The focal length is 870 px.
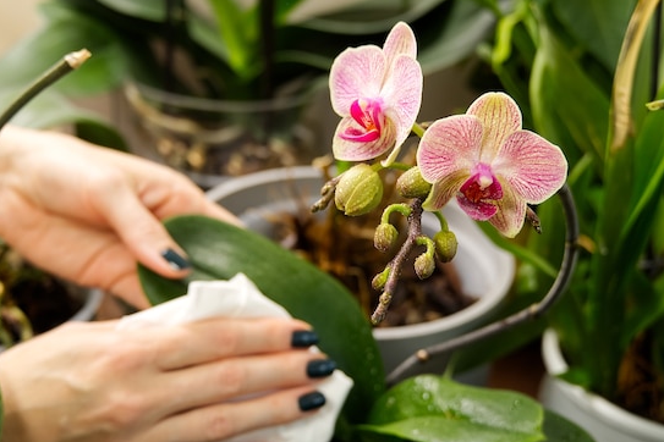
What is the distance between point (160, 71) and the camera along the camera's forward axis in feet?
3.10

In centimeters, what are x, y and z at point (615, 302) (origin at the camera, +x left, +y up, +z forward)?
(-19, -5, 57)

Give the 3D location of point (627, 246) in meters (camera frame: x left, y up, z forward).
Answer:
(-0.19, -0.02, 0.54)

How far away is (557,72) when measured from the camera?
1.97 feet

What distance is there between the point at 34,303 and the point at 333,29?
15.8 inches

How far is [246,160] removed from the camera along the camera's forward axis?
2.93 ft

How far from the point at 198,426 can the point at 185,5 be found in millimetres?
565

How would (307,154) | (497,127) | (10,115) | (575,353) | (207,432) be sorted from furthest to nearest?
(307,154) > (575,353) > (207,432) > (10,115) > (497,127)

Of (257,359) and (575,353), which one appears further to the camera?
(575,353)

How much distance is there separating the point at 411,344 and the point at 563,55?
23 cm

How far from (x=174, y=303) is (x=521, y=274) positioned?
0.96ft

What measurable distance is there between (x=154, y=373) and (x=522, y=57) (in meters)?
0.40

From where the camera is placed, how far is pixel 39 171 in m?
0.63

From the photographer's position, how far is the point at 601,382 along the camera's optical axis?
0.61 metres

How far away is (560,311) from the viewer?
0.60m

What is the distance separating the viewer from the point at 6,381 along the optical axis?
491 mm

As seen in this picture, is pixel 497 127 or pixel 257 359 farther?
pixel 257 359

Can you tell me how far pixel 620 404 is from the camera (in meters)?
0.62

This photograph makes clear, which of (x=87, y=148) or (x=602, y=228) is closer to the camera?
(x=602, y=228)

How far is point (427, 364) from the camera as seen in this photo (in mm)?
634

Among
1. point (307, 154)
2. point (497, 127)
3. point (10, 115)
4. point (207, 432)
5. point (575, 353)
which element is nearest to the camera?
point (497, 127)

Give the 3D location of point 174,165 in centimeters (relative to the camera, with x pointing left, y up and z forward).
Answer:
(16, 6, 90)

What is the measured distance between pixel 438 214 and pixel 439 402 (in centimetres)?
23
